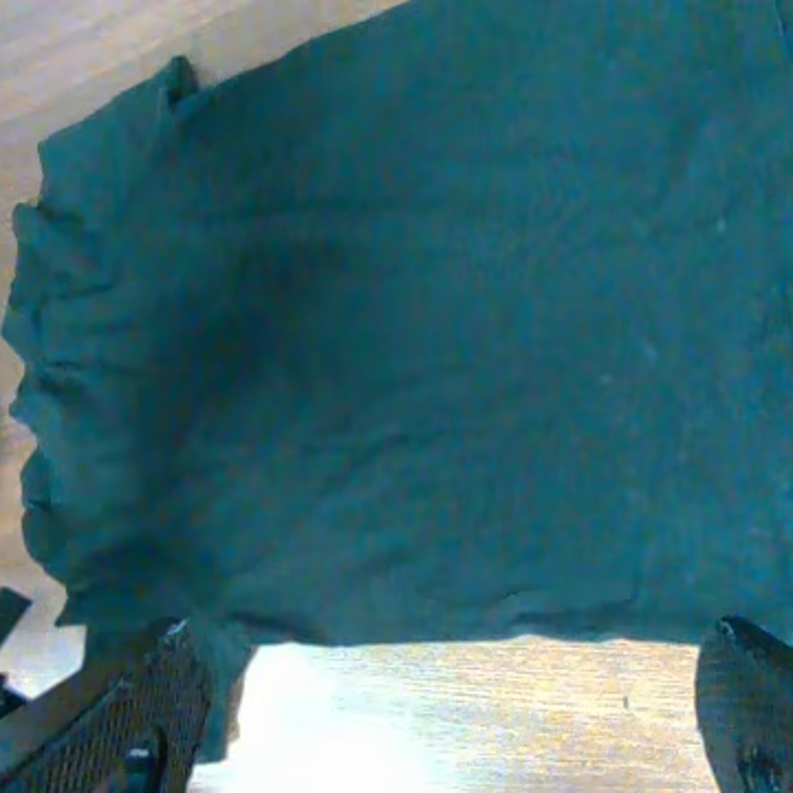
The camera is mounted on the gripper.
<question>For alignment with the cloth near column 441, row 331, what lateral step should the arm take? Reply in plain English.</question>
<answer>It comes to 0.5 cm to the left.</answer>
<question>How far is the cloth near column 441, row 331 from me, looking through this camera? Reply in plain English.</question>
<answer>Approximately 39.9 cm.</answer>
